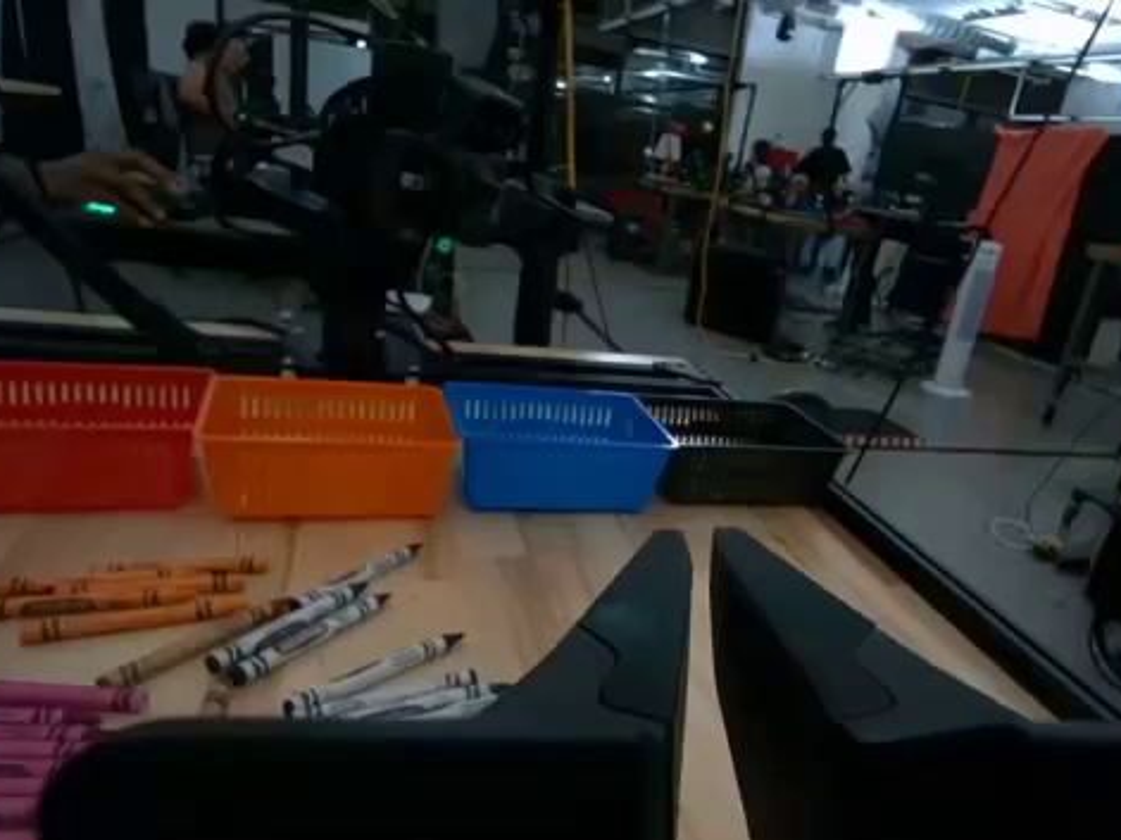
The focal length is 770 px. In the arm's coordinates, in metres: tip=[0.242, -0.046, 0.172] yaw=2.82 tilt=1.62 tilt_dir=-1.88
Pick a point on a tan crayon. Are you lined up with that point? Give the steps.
Tan crayon: pixel (210, 638)
Spot straight below the gripper: below the picture
Offset right in the picture ≈ -0.174 m
Offset up in the picture ≈ 0.208 m
Picture right, in the arm's axes = (cos(yaw), sin(yaw)) = (cos(2.82), sin(2.82)) = (-0.949, 0.316)
Picture up, in the arm's axes = (-sin(yaw), cos(yaw)) = (-0.316, -0.949)
Move = offset right × picture right + offset up × picture up = -0.174 × (-0.949, 0.316) + 0.208 × (-0.316, -0.949) = (0.099, -0.252) m
Goal = tip + move = (0.242, -0.046) + (0.099, -0.252) = (0.341, -0.298) m
Distance to move = √(0.099² + (-0.252)²) = 0.271 m
Lined up (within 0.02 m)? 0.271 ≥ 0.02, so no
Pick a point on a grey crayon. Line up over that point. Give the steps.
Grey crayon: pixel (436, 646)
Spot straight below the gripper: below the picture
Offset right in the picture ≈ -0.072 m
Offset up in the picture ≈ 0.224 m
Picture right, in the arm's axes = (cos(yaw), sin(yaw)) = (cos(2.82), sin(2.82)) = (-0.949, 0.316)
Picture up, in the arm's axes = (-sin(yaw), cos(yaw)) = (-0.316, -0.949)
Move = offset right × picture right + offset up × picture up = -0.072 × (-0.949, 0.316) + 0.224 × (-0.316, -0.949) = (-0.002, -0.235) m
Goal = tip + move = (0.242, -0.046) + (-0.002, -0.235) = (0.240, -0.281) m
Distance to move = √((-0.002)² + (-0.235)²) = 0.235 m
Lined up already (within 0.02 m)? 0.235 ≥ 0.02, so no
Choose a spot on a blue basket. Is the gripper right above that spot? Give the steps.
Blue basket: pixel (570, 448)
Spot straight below the gripper: below the picture
Offset right in the picture ≈ -0.026 m
Offset up in the picture ≈ 0.389 m
Picture right, in the arm's axes = (cos(yaw), sin(yaw)) = (cos(2.82), sin(2.82)) = (-0.949, 0.316)
Picture up, in the arm's axes = (-sin(yaw), cos(yaw)) = (-0.316, -0.949)
Move = offset right × picture right + offset up × picture up = -0.026 × (-0.949, 0.316) + 0.389 × (-0.316, -0.949) = (-0.098, -0.377) m
Goal = tip + move = (0.242, -0.046) + (-0.098, -0.377) = (0.144, -0.423) m
Distance to move = √((-0.098)² + (-0.377)²) = 0.390 m
Lined up (within 0.02 m)? 0.390 ≥ 0.02, so no
